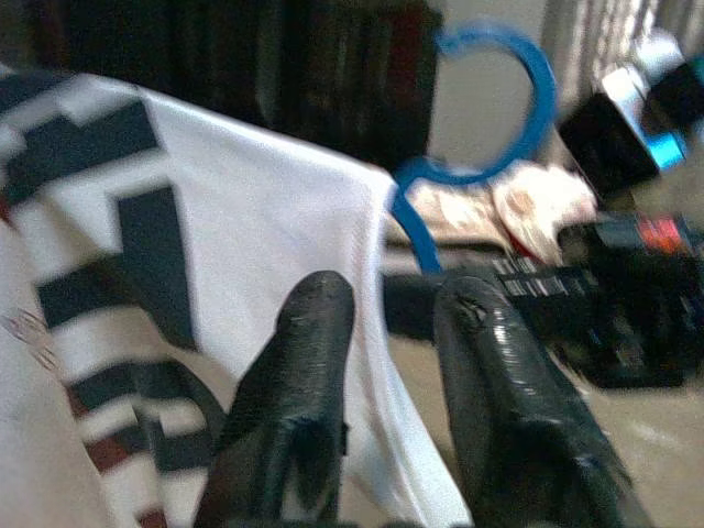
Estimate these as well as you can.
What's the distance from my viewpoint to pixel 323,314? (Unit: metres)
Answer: approximately 0.080 metres
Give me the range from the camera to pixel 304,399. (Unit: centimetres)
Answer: approximately 6.2 centimetres
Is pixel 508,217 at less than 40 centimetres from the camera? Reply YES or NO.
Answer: NO
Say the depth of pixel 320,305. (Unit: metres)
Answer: approximately 0.083 metres
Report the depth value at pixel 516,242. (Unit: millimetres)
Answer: approximately 849 millimetres
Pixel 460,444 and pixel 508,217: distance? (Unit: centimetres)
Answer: approximately 85.0 centimetres
